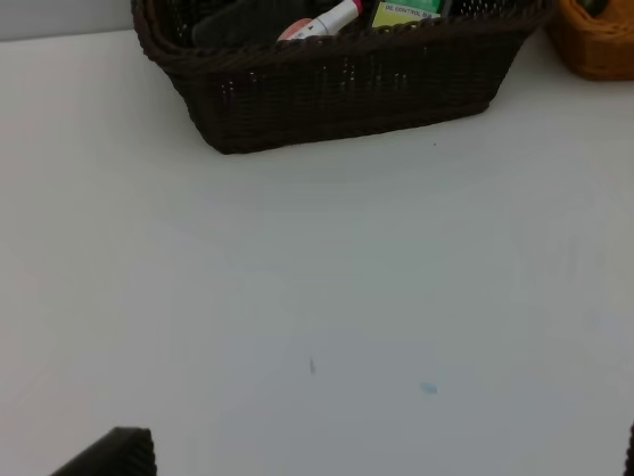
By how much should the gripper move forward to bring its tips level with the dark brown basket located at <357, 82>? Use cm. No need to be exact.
Around 41cm
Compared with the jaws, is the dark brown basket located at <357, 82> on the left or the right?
Left
